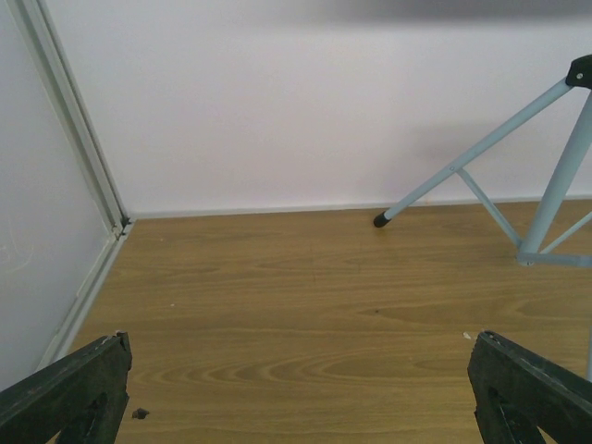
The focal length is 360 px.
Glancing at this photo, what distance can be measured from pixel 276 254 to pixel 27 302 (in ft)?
1.020

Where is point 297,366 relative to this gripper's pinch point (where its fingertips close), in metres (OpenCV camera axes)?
(0.002, 0.117, 0.293)

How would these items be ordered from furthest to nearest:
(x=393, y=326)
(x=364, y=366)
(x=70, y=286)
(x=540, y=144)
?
(x=540, y=144)
(x=70, y=286)
(x=393, y=326)
(x=364, y=366)

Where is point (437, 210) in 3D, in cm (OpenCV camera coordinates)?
(23.6, -2.6, 60.1)

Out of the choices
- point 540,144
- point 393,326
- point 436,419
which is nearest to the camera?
point 436,419

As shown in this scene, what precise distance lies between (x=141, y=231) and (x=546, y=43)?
65.1 centimetres

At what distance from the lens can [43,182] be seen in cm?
45.9

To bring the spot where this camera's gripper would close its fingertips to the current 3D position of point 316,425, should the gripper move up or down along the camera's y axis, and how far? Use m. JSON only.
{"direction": "down", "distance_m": 0.154}

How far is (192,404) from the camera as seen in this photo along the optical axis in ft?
1.179

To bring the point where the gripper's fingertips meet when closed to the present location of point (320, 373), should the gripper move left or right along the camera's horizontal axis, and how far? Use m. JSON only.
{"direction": "right", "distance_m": 0.026}

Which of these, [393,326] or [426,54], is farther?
[426,54]

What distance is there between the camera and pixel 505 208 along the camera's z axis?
0.600 meters

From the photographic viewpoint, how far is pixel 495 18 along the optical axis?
473mm

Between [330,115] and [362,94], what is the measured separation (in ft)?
0.176

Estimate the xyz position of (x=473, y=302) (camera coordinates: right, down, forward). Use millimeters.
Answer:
(221, 96, 447)

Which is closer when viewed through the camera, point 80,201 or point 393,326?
point 393,326

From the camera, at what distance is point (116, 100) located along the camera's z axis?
1.710ft

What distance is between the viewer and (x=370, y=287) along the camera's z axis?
1.552 ft

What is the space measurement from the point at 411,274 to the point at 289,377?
0.218 meters

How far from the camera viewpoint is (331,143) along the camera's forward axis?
57.4 centimetres

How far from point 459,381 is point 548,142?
0.438 m

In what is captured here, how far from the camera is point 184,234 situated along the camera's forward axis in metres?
0.572

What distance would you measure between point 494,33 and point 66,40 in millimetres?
570

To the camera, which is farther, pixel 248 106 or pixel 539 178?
pixel 539 178

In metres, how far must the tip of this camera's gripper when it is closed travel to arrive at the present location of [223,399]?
0.310

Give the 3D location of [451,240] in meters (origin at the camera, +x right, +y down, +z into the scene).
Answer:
(0.234, 0.022, 0.539)

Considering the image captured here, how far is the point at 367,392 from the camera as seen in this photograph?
1.192 ft
